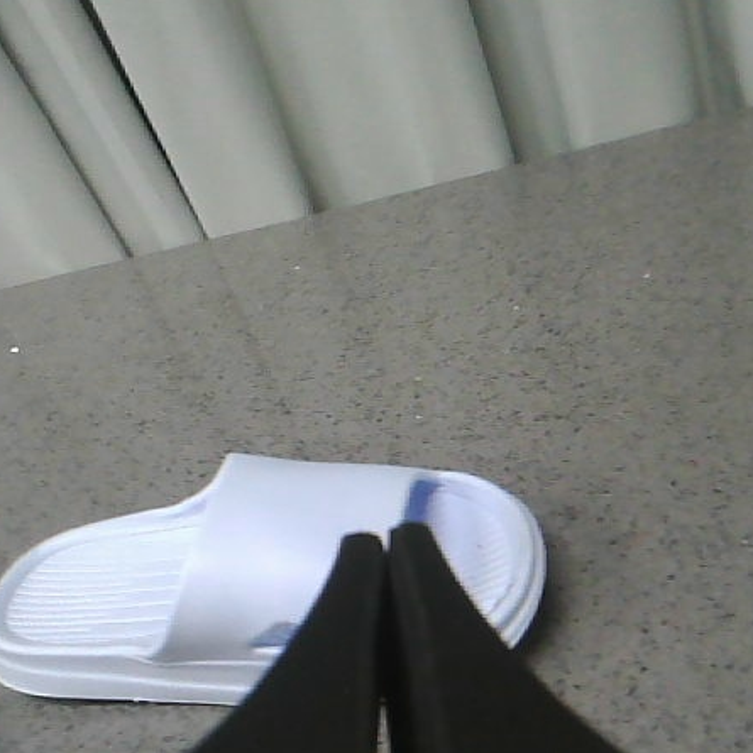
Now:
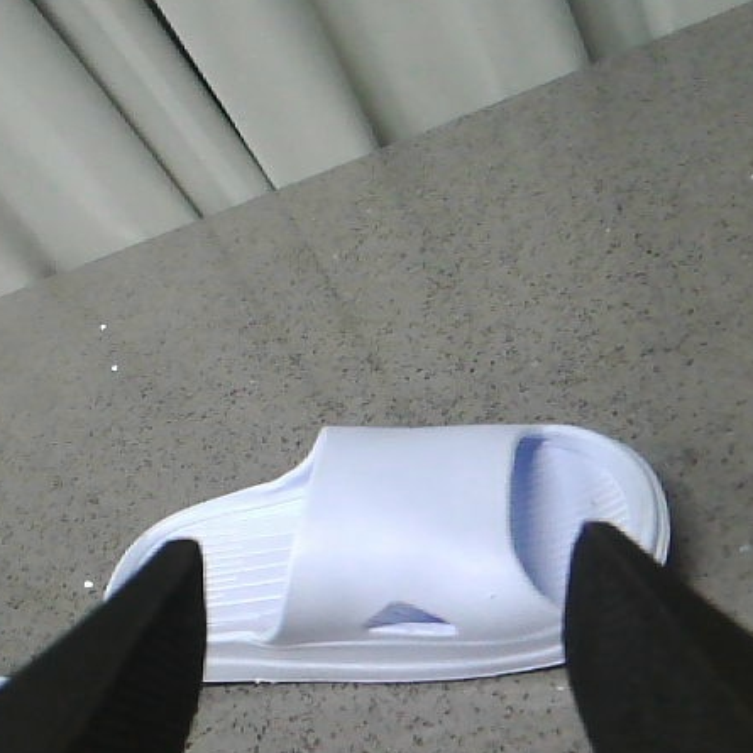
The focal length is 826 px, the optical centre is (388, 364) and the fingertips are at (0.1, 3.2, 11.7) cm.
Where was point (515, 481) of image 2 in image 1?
[407, 517]
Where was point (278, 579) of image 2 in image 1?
[166, 601]
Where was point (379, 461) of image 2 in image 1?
[280, 487]
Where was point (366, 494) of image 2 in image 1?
[262, 517]
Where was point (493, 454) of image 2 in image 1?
[388, 490]
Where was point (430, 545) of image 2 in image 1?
[319, 569]
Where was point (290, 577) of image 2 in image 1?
[178, 599]
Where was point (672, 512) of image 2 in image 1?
[550, 560]
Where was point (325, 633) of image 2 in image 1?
[208, 651]
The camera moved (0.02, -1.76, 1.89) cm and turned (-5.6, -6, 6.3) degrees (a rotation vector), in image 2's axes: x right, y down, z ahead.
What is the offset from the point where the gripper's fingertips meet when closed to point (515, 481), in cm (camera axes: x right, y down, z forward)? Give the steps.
Same point in image 1: (407, 517)
Lens distortion: small
Without the rotation = (407, 517) rotated by (5.6, 6, -6.3) degrees = (505, 428)
Disparity in y = 428 - 481 = -53 px
Pixels from centre = 428 - 364 = 64 px
Depth = (focal length * move down - pixels from centre * move ahead) / disparity = (826 * (-1.76) - 64 * 1.89) / (-53) = (-1453.76 - 120.96) / (-53) = -1574.72 / (-53) = 29.7 cm
Right of the camera = (x - centre x) * depth / focal length = (515 - 388) * 29.7 / 826 = 4.6 cm
Down from the camera = (y - centre y) * depth / focal length = (481 - 364) * 29.7 / 826 = 4.2 cm
From the fingertips = (right, down, depth) - fingertips = (4.6, 4.2, 29.7) - (0.1, 3.2, 11.7) = (4.5, 1.0, 18.0) cm
Would closing now pinch that exact spot? no
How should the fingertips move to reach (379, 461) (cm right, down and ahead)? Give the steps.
Same point in image 1: (280, 487)
Lens distortion: small
Without the rotation = (280, 487) rotated by (5.6, 6, -6.3) degrees = (377, 411)
Disparity in y = 411 - 461 = -50 px
Pixels from centre = 411 - 364 = 47 px
Depth = (focal length * move down - pixels from centre * move ahead) / disparity = (826 * (-1.76) - 47 * 1.89) / (-50) = (-1453.76 - 88.83) / (-50) = -1542.59 / (-50) = 30.9 cm
Right of the camera = (x - centre x) * depth / focal length = (379 - 388) * 30.9 / 826 = -0.3 cm
Down from the camera = (y - centre y) * depth / focal length = (461 - 364) * 30.9 / 826 = 3.6 cm
From the fingertips = (right, down, depth) - fingertips = (-0.3, 3.6, 30.9) - (0.1, 3.2, 11.7) = (-0.4, 0.4, 19.2) cm
Would closing now pinch that exact spot? no
